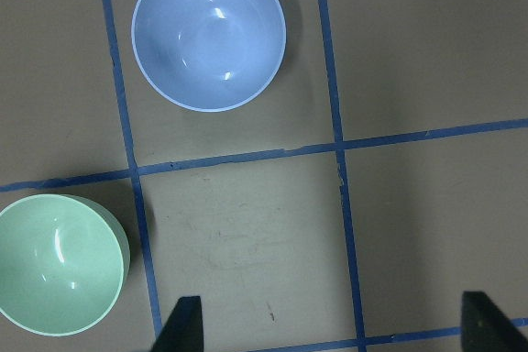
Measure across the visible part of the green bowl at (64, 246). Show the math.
Physical size ≈ 14.7 cm
Edges: (65, 195), (65, 335)
Size in the image = 335 - 195 = 140 px
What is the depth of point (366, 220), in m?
0.500
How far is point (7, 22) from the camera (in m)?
0.484
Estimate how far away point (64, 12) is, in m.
0.482
